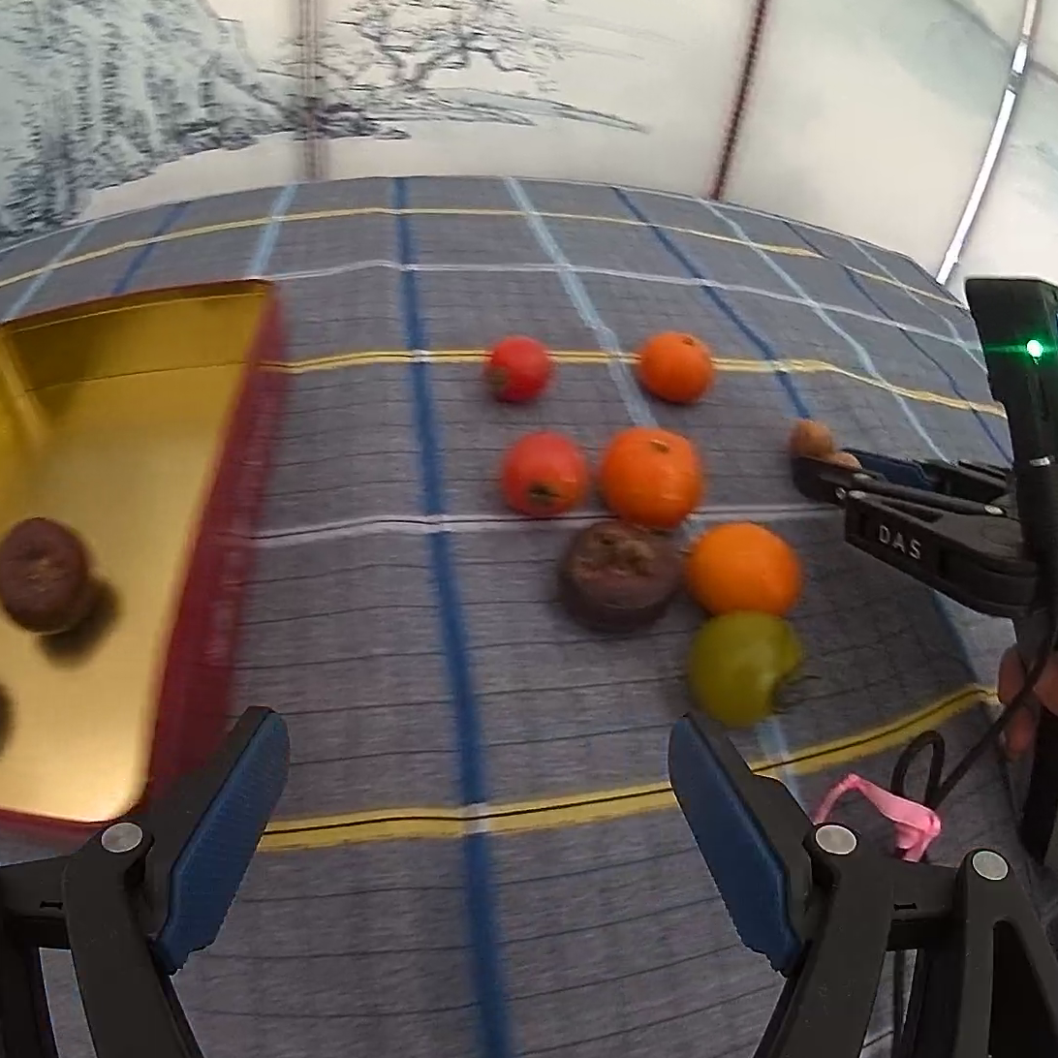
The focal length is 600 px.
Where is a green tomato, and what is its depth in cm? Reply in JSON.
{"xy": [740, 653], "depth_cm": 16.5}
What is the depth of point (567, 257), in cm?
37.7
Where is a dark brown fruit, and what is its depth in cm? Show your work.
Location: (621, 570)
Opposite edges: (562, 561), (672, 595)
Size in the image = √((672 − 562)² + (595 − 561)²) = 115 px
Real size ≈ 3.8 cm
Distance = focal length × real size ÷ size in the image = 600 × 3.8 ÷ 115 = 19.8 cm
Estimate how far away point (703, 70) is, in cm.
47.9
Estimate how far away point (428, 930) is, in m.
0.14
